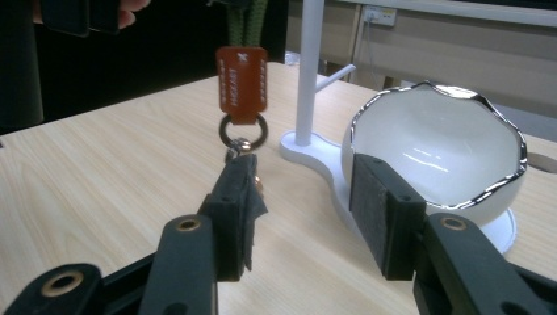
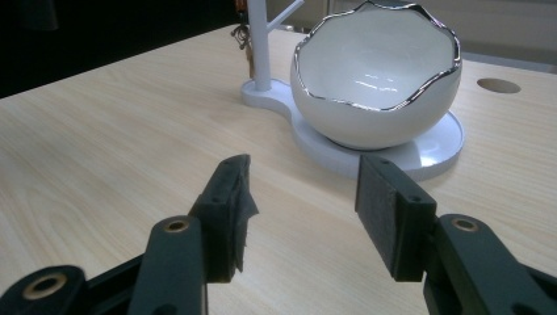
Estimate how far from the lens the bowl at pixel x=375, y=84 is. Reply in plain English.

The bowl at pixel x=375, y=84 sits 27.4 cm from the camera.

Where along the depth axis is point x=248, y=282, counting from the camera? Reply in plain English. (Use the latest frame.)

The distance between the lens and point x=248, y=282 is 17.4 cm.

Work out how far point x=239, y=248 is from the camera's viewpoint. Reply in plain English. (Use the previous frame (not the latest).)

From the lens, point x=239, y=248 is about 7.6 cm away.

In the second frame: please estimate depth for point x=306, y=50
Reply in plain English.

The camera sees point x=306, y=50 at a depth of 25.0 cm.

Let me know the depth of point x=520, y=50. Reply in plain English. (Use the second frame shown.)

The estimated depth of point x=520, y=50 from the camera is 121.8 cm.

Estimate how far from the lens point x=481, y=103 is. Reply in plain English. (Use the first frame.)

Point x=481, y=103 lies at roughly 22.1 cm from the camera.

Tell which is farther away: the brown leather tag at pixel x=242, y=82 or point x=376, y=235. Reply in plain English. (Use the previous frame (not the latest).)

Of the brown leather tag at pixel x=242, y=82 and point x=376, y=235, the one farther from the camera is the brown leather tag at pixel x=242, y=82.

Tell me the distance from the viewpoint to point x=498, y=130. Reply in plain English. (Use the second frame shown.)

Looking through the camera, point x=498, y=130 is about 28.6 cm away.

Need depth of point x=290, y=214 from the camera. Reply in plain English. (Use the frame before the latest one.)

Point x=290, y=214 sits 26.9 cm from the camera.

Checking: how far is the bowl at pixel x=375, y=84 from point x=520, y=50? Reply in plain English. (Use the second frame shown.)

The Euclidean distance from the bowl at pixel x=375, y=84 to point x=520, y=50 measures 139.4 cm.

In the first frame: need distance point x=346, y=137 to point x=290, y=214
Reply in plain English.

From point x=346, y=137 to point x=290, y=214 it is 9.0 cm.

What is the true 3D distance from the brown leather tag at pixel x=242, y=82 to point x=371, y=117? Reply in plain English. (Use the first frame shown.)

The distance separating the brown leather tag at pixel x=242, y=82 and point x=371, y=117 is roughly 15.7 cm.

